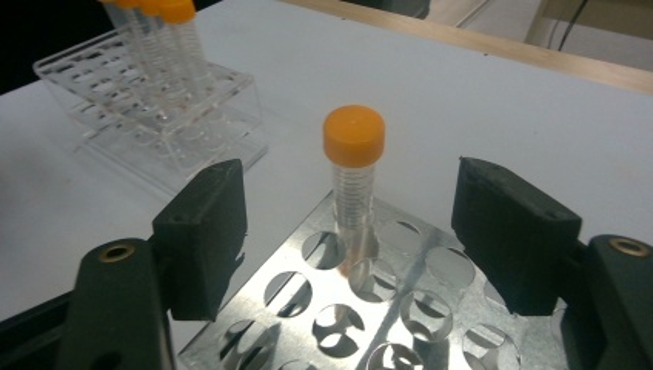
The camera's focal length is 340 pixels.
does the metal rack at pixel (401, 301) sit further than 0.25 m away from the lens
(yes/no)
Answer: No.
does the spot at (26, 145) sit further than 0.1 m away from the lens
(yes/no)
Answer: Yes.
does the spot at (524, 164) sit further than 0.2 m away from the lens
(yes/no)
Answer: Yes.
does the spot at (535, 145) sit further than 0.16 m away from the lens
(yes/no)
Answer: Yes.
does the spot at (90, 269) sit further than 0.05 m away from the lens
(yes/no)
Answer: Yes.
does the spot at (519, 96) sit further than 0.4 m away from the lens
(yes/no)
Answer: No.
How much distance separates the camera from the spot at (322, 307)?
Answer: ~0.125 m.
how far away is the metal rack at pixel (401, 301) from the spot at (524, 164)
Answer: ~0.209 m.
